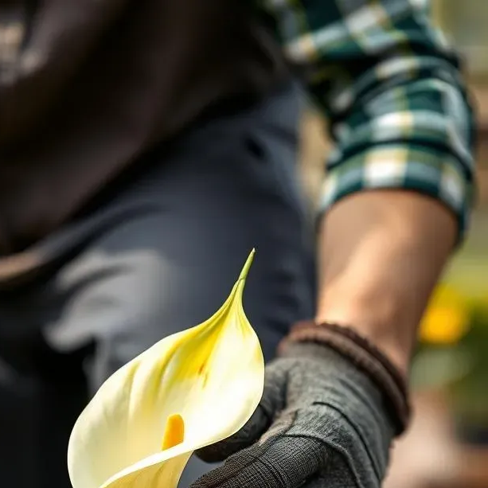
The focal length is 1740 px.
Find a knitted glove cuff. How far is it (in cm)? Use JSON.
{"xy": [360, 361], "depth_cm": 111.3}
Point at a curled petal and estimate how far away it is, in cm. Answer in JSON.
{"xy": [165, 392], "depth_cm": 91.9}
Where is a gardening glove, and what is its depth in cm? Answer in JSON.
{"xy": [294, 470], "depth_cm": 98.3}
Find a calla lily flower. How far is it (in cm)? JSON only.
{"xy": [153, 462], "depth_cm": 86.1}
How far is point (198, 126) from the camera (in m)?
1.405
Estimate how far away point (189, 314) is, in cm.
130.9
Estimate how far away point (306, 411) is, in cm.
102.9
